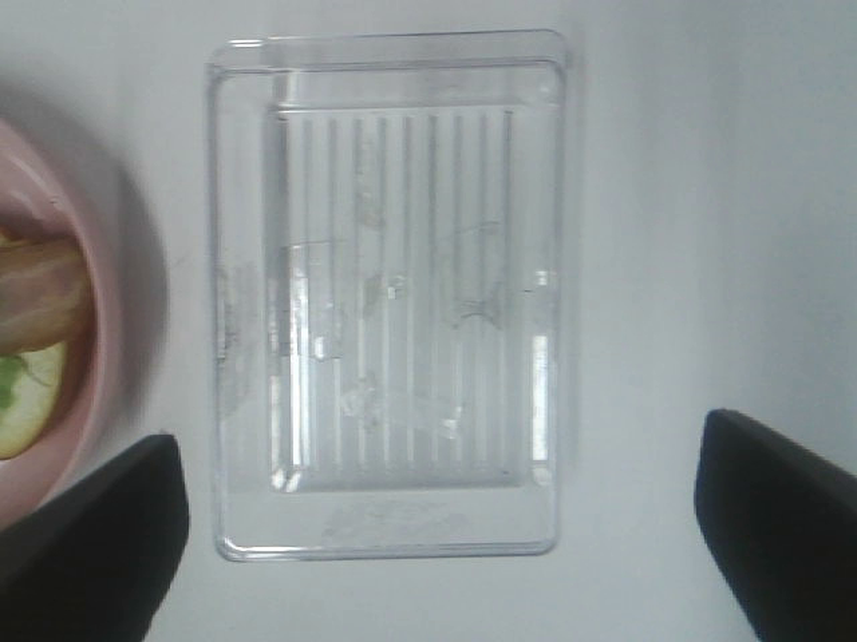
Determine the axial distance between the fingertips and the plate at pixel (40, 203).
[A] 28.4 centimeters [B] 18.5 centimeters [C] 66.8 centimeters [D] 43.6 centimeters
[B] 18.5 centimeters
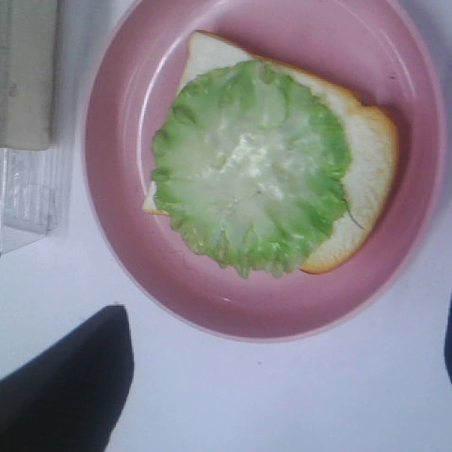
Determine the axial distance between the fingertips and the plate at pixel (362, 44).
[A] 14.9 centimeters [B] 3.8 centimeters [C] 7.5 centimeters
[A] 14.9 centimeters
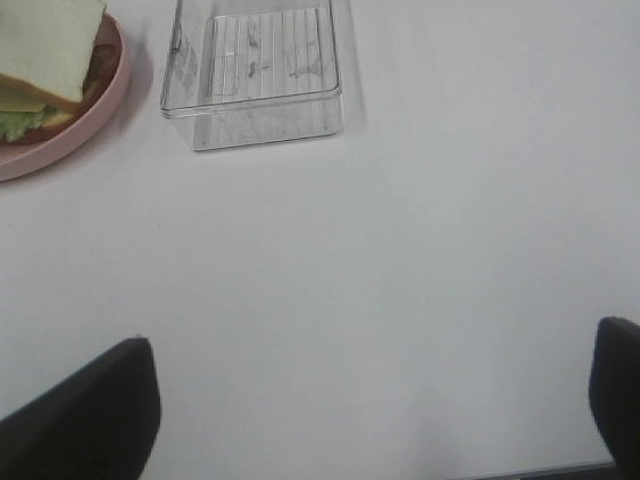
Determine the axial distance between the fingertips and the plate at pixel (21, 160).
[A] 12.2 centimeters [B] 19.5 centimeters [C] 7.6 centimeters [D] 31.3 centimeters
[D] 31.3 centimeters
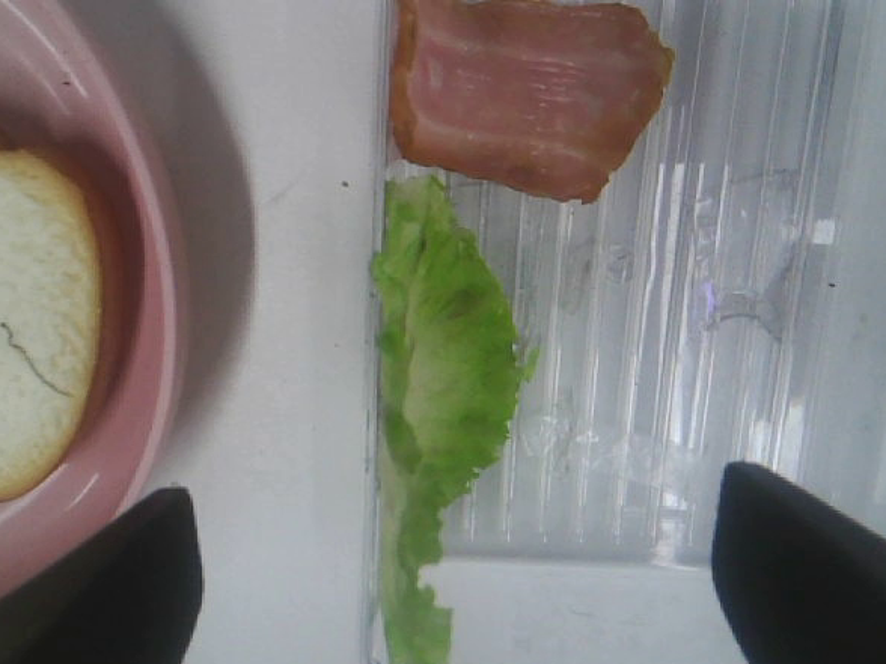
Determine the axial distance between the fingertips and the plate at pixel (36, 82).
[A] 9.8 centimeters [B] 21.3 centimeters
[A] 9.8 centimeters
